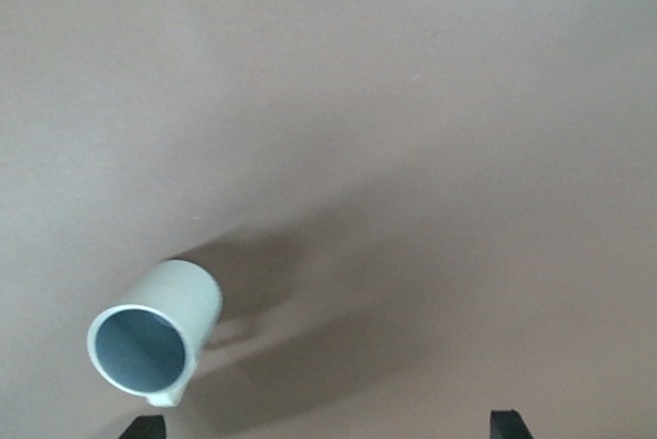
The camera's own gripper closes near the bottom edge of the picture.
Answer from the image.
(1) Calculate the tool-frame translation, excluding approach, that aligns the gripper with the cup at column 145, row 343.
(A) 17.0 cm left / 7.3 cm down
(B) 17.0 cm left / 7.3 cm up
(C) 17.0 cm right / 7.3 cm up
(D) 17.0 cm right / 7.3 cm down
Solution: (A) 17.0 cm left / 7.3 cm down
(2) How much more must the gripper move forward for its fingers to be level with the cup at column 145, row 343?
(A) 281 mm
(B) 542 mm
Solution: (A) 281 mm
